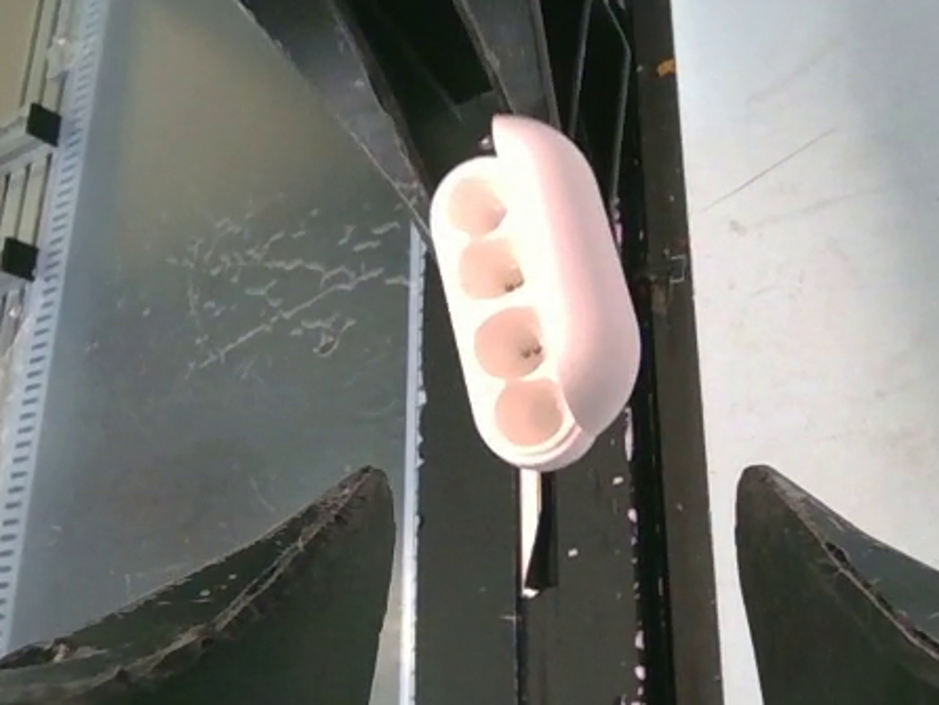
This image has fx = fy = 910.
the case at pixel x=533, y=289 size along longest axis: 7 centimeters
